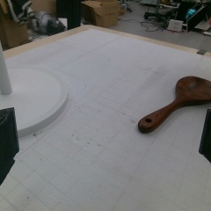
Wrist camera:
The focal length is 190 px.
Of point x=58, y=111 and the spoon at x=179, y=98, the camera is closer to point x=58, y=111.
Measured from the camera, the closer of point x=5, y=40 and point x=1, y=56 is point x=1, y=56.
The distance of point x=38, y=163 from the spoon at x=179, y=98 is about 9.8 inches.
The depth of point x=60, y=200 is 7.5 inches.
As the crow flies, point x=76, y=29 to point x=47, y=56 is 10.2 inches.
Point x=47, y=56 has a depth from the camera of 18.4 inches.
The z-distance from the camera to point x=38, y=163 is 8.7 inches.
